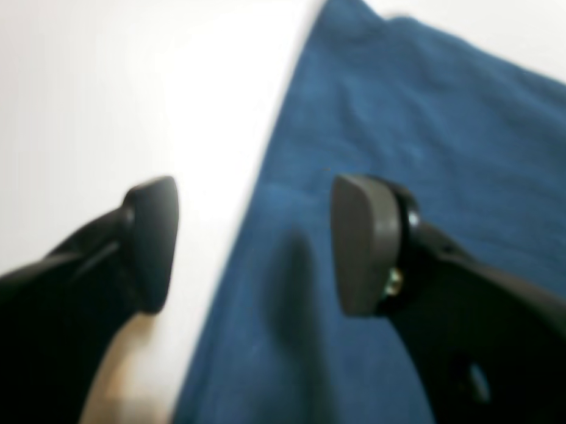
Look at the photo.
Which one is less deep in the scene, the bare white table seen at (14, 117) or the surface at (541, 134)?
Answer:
bare white table seen at (14, 117)
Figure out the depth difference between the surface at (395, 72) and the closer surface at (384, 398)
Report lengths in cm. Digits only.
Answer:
2.6
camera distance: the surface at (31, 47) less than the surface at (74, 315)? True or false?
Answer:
False
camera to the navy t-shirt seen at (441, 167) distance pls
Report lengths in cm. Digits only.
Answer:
18.3
